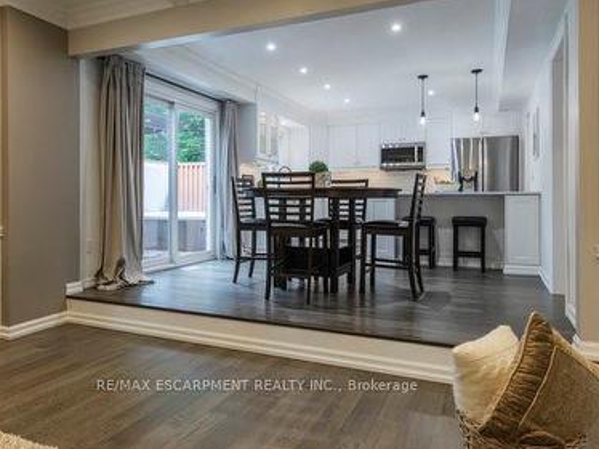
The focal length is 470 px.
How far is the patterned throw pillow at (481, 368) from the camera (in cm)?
155.5
